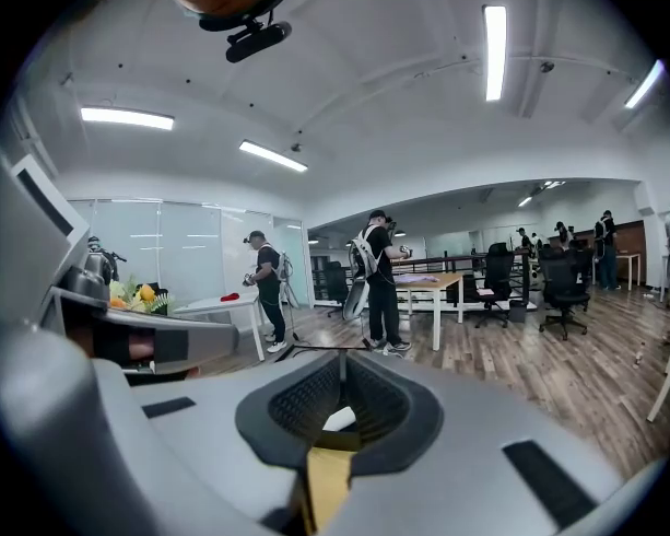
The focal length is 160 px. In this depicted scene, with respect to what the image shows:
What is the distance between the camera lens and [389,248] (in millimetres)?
1613

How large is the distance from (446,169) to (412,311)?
2.74 metres

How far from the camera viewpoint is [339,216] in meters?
3.82

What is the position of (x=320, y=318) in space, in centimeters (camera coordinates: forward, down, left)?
(333.6, 105.4, 29.8)

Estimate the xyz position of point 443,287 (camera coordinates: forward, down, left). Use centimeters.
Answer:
(154.0, 19.8, -113.6)

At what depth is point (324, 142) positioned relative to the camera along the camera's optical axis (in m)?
3.07

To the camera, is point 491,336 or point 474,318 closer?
point 491,336

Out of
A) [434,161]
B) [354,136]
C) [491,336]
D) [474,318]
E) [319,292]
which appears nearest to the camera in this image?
[491,336]

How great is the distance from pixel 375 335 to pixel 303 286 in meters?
2.81

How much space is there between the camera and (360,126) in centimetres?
268.6

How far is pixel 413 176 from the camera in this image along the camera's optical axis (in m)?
2.74

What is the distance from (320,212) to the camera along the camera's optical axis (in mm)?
4157

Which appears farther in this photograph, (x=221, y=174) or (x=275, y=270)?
(x=221, y=174)

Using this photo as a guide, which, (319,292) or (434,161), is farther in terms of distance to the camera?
(319,292)

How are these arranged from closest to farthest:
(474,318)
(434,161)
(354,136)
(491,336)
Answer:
(491,336)
(474,318)
(434,161)
(354,136)

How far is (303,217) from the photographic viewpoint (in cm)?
435.0

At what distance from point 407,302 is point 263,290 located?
9.309 feet

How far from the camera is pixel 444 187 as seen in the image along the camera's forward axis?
8.017 ft

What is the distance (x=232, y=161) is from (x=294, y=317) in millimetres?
3660

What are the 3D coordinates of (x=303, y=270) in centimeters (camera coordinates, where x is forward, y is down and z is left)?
(437.0, 7.2, 84.5)

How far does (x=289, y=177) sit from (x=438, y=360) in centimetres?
474.4

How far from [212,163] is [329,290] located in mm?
3554

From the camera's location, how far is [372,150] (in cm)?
316.5
